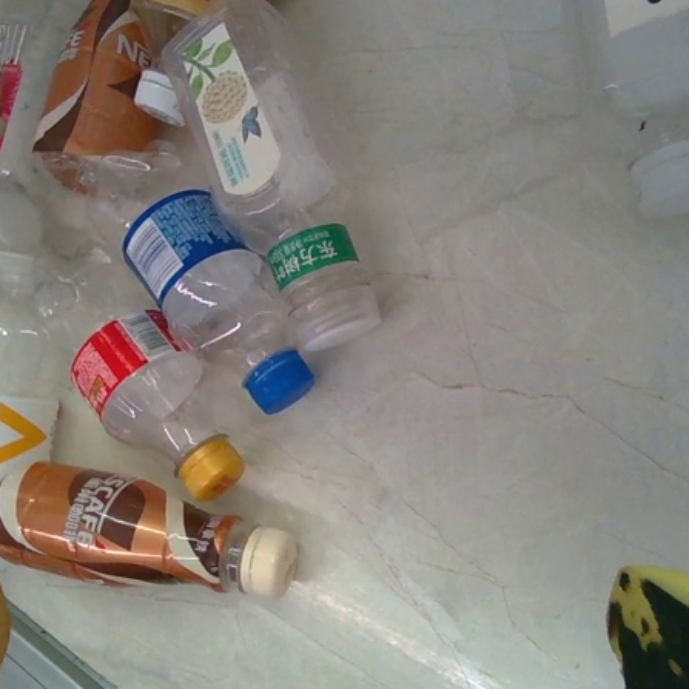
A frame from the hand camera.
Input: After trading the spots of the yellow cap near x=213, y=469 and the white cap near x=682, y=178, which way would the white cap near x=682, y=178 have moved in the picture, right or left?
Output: left
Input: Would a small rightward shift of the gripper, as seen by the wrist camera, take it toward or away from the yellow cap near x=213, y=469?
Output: away from
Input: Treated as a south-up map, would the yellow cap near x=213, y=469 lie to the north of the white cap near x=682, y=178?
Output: yes
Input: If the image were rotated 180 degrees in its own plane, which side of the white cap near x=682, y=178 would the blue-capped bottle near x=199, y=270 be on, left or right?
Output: right
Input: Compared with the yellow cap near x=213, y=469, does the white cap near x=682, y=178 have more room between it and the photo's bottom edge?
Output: yes
